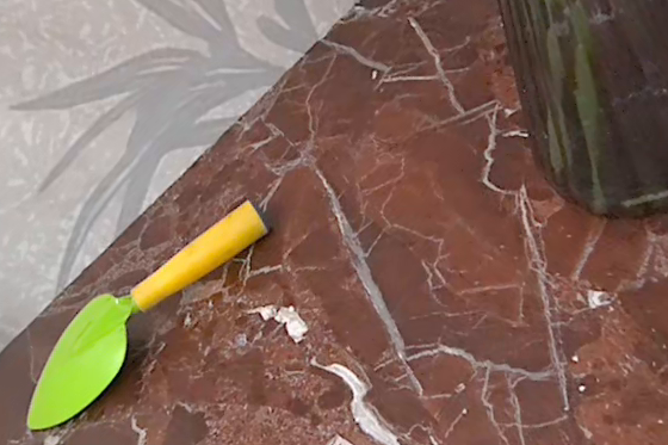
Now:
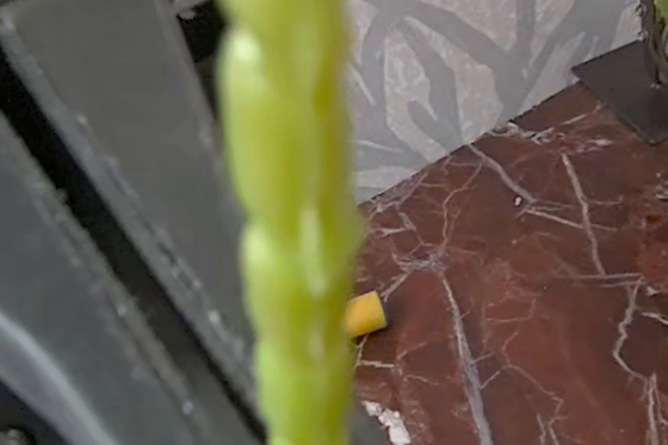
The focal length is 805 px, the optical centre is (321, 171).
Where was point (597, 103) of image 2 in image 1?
out of view
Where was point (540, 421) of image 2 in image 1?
[425, 266]
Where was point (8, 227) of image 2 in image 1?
moved
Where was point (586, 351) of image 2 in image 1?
[457, 187]
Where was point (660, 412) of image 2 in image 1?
[533, 217]
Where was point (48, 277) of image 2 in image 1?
moved
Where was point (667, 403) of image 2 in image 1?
[539, 207]
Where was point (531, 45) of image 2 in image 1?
out of view
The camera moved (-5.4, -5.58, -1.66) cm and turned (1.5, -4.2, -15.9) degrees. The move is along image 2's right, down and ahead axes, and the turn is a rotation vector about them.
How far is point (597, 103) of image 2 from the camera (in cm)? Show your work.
Same point in image 1: out of view, so can't triangulate
Depth by eye ≈ 70.7 cm
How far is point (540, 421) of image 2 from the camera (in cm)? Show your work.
Same point in image 1: (425, 266)
Lens distortion: small, but non-square pixels can throw off triangulation
Depth by eye ≈ 47.9 cm
